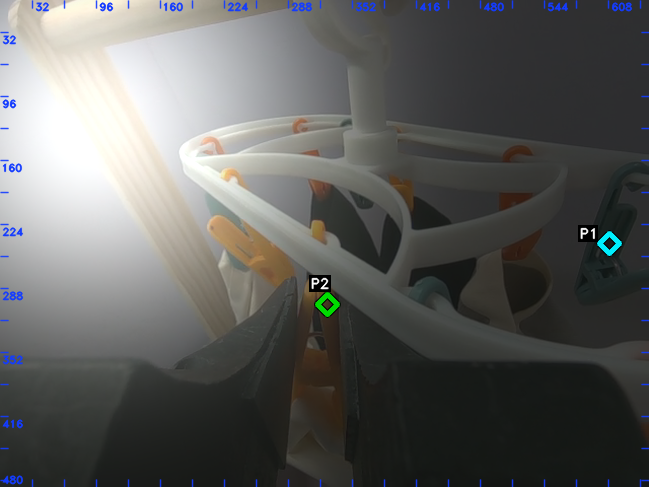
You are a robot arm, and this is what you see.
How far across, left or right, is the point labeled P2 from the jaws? 0.4 centimetres right
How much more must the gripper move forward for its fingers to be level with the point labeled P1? 4.0 centimetres
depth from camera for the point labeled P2 13.0 centimetres
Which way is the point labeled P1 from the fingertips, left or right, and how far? 13.7 centimetres right
